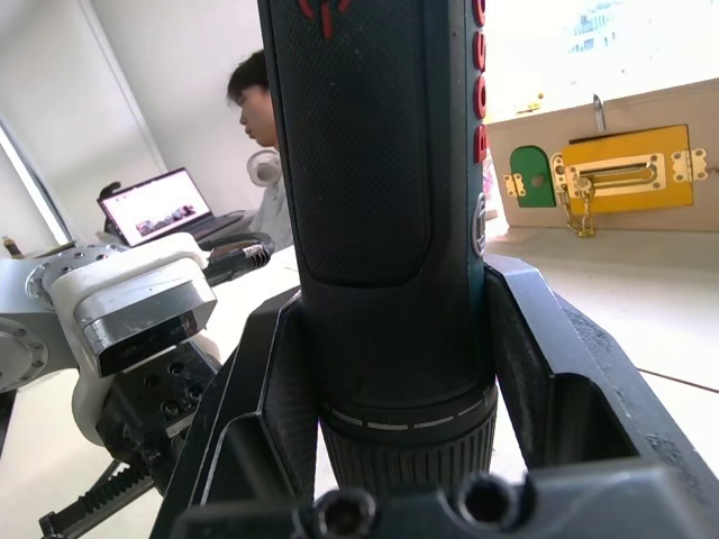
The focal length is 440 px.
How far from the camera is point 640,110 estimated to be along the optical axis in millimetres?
371

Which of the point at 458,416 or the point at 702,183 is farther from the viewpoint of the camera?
the point at 702,183

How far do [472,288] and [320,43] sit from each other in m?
0.045

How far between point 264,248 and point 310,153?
0.150 meters

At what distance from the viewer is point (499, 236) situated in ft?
1.663

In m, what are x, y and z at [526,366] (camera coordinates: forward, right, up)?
(0.065, 0.025, -0.015)

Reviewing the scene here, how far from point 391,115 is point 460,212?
0.018 meters

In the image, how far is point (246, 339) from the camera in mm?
75

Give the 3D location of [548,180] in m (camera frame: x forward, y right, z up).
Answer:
(0.464, 0.201, 0.091)

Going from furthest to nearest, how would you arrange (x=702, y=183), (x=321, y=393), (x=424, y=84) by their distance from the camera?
(x=702, y=183)
(x=321, y=393)
(x=424, y=84)

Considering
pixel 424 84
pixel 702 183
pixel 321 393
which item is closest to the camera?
pixel 424 84

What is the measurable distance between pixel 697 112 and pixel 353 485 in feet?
1.343

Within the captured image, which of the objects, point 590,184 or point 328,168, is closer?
point 328,168

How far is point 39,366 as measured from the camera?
21.4 centimetres

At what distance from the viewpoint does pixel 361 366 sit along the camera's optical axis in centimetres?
7.7

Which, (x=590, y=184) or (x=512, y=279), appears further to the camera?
(x=590, y=184)

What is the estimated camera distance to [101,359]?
0.153 meters

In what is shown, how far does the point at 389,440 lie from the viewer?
8.0cm

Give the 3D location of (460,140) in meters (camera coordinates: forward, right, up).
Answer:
(0.065, 0.015, 0.018)

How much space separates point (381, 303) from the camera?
2.86 inches

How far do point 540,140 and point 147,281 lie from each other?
0.411m

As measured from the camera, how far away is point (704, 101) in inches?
13.37

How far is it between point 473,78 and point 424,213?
22 mm
